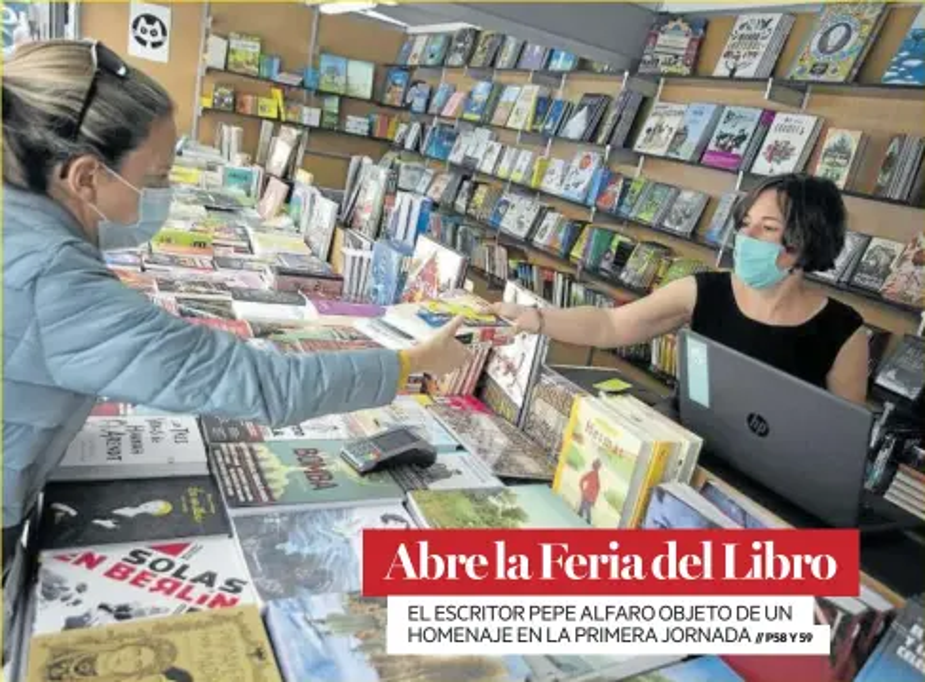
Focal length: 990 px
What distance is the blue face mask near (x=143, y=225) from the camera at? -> Roughly 133.2 centimeters.
